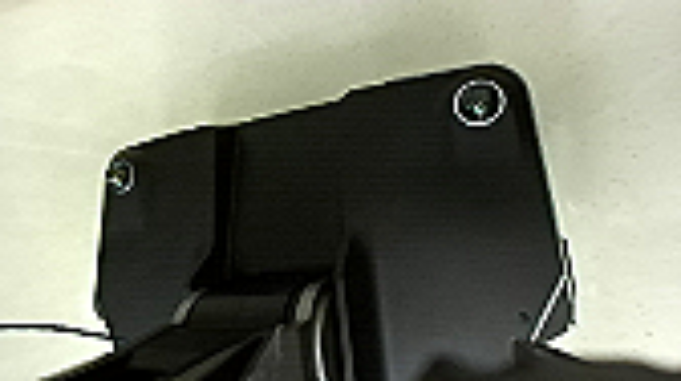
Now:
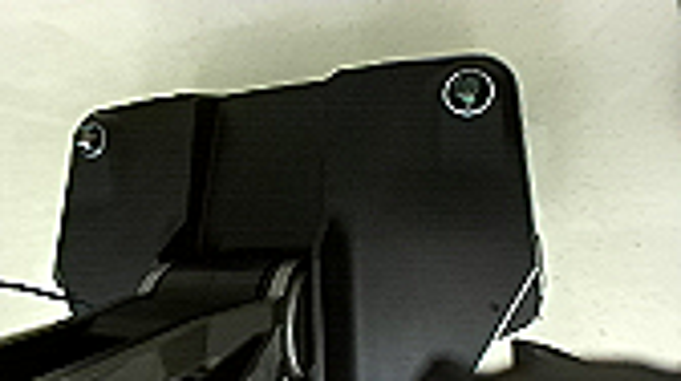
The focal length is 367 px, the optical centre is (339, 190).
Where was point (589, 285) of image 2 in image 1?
[629, 286]
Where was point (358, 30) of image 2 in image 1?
[367, 45]
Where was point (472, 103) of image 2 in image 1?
[484, 113]
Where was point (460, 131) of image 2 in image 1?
[473, 140]
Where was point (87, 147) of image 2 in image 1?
[117, 184]
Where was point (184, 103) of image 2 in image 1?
[203, 135]
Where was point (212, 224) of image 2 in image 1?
[238, 250]
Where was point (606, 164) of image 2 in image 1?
[635, 158]
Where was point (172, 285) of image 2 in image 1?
[203, 313]
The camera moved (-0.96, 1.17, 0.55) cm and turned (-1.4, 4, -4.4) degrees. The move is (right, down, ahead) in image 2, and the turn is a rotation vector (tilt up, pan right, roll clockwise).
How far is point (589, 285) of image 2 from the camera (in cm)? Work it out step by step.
In image 1: (629, 286)
Lens distortion: small
Corrected for the turn = (629, 286) rotated by (1.4, -4, 4.4) degrees = (581, 292)
Disparity in x = 581 - 589 = -8 px, too small to triangulate
Depth by eye ≈ 59.2 cm
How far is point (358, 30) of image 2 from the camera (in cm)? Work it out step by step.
In image 1: (367, 45)
Lens distortion: small
Corrected for the turn = (367, 45) rotated by (1.4, -4, 4.4) degrees = (353, 37)
Disparity in y = 37 - 30 = 7 px, too small to triangulate
Depth by eye ≈ 76.8 cm
